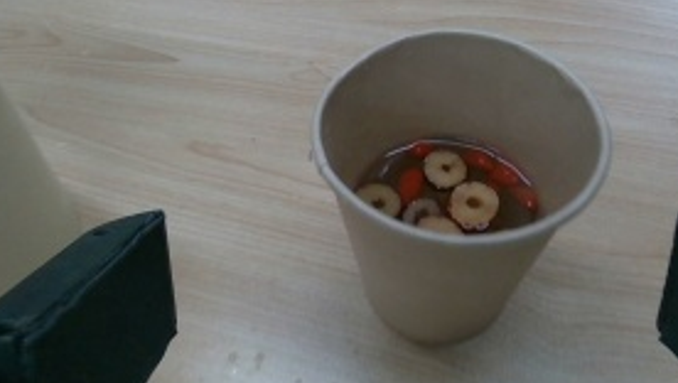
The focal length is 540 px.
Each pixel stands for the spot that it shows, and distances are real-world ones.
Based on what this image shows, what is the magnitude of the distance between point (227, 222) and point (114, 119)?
0.089m

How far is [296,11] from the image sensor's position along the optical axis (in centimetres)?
30.5

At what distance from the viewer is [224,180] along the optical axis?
235 mm

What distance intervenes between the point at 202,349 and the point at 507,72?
0.138 m

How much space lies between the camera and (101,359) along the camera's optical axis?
72mm

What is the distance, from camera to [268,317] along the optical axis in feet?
0.638

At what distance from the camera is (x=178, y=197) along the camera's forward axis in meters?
0.231

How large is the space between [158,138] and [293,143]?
0.209 feet

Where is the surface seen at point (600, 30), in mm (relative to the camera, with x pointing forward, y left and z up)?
(277, -140, 86)

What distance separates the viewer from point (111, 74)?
0.283 meters

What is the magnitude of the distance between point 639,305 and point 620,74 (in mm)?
126

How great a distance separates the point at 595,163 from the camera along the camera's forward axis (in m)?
0.129

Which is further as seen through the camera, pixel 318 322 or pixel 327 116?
pixel 318 322

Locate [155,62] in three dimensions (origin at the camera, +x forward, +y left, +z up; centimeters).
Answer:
(28.6, 9.5, 6.8)

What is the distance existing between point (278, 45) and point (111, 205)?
4.68 inches

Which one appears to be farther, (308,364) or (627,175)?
(627,175)

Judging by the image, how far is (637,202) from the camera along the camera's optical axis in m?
0.211

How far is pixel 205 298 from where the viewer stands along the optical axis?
201mm

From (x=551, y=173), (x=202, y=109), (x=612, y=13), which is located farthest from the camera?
(x=612, y=13)

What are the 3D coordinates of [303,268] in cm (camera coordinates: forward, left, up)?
(20.5, 1.3, -3.0)

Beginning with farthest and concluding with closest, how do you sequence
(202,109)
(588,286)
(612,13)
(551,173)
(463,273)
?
1. (612,13)
2. (202,109)
3. (588,286)
4. (551,173)
5. (463,273)
